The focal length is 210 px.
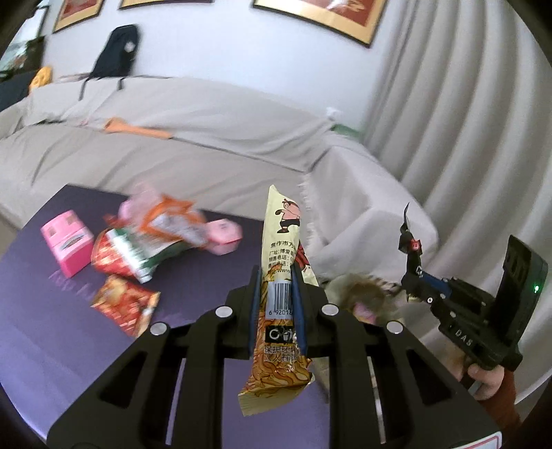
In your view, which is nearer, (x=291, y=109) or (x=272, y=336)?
(x=272, y=336)

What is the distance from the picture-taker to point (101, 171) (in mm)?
498

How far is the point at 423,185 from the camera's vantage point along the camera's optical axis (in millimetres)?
584

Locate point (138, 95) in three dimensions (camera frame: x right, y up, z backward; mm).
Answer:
(-673, 623, -760)

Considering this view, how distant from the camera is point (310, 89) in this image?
3.332 ft

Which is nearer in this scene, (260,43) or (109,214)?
(109,214)

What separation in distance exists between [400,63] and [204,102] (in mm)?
988

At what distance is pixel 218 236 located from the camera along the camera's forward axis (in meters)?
0.366

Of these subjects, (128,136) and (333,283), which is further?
(128,136)

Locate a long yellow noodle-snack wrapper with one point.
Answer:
(279,235)

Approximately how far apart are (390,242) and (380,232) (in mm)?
56

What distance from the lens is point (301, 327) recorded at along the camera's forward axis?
0.077m

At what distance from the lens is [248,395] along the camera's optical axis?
0.086 meters

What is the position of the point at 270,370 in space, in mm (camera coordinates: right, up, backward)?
(-1, -78, -90)

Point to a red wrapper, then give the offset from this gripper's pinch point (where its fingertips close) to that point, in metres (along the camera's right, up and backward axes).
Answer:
(125, 306), offset (-0.193, -0.077, -0.079)

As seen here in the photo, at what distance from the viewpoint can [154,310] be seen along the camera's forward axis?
0.244 meters

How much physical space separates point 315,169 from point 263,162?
0.752 ft

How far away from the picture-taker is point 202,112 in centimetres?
84.4

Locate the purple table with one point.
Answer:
(52, 337)

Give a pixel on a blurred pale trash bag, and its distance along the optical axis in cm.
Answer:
(355, 297), 43.0 cm

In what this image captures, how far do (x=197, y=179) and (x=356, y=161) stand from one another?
0.535 m
